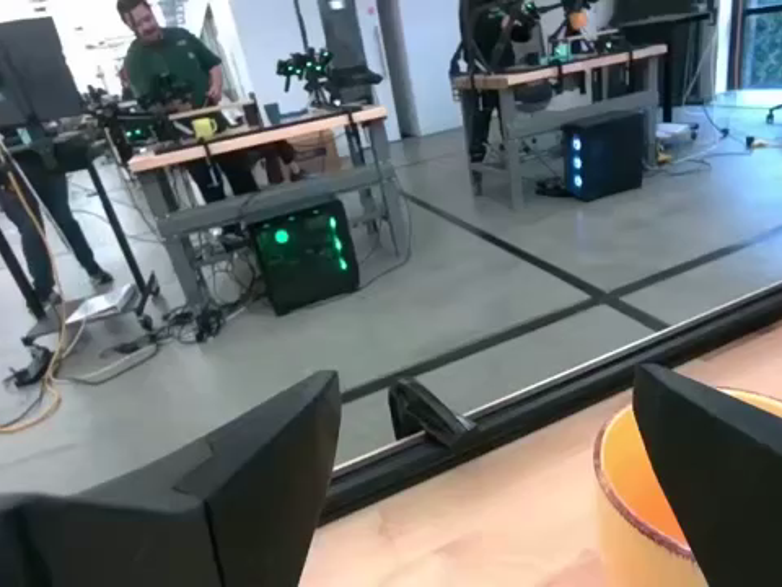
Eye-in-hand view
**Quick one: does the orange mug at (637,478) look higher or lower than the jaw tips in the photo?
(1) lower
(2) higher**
1

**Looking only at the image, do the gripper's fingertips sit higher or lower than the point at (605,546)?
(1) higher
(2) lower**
1

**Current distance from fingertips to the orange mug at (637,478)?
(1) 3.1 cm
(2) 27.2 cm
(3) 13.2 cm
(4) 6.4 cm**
3

